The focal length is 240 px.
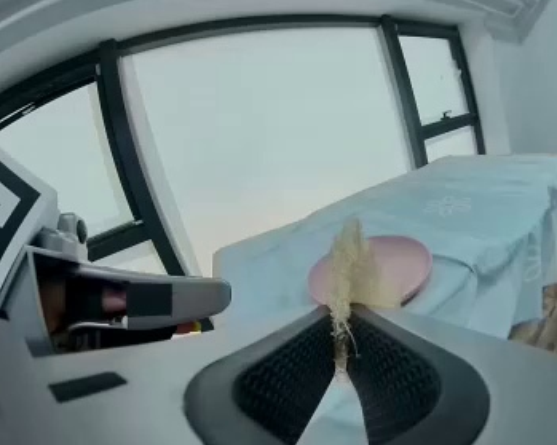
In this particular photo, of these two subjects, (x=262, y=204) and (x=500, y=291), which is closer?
(x=500, y=291)

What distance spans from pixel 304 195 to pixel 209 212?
0.509 meters

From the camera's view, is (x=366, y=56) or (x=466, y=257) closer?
(x=466, y=257)

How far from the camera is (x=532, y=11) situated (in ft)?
2.761

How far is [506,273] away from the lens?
0.341m

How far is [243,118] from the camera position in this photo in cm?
119.5

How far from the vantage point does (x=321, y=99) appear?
4.098ft

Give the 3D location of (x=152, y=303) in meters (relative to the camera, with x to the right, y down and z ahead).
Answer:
(-0.074, 0.047, 0.138)

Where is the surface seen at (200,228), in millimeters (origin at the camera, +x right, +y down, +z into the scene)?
(-402, 37, 1272)

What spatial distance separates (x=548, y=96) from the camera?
1072mm

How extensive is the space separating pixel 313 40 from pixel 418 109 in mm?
865

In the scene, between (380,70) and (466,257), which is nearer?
(466,257)

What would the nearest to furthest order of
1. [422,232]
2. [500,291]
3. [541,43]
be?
[500,291] < [422,232] < [541,43]

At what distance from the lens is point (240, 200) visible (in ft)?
4.200

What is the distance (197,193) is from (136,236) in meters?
0.353

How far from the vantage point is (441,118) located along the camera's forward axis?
1407mm

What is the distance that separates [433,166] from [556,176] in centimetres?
60.6

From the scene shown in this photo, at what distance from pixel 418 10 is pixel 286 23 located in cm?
91.6

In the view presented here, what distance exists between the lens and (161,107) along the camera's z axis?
1107 mm

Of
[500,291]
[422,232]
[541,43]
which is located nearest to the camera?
[500,291]

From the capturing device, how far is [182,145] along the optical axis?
3.839 feet

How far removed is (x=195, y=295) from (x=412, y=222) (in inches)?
23.44

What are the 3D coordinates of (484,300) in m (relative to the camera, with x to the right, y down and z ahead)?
(0.371, 0.164, 0.342)
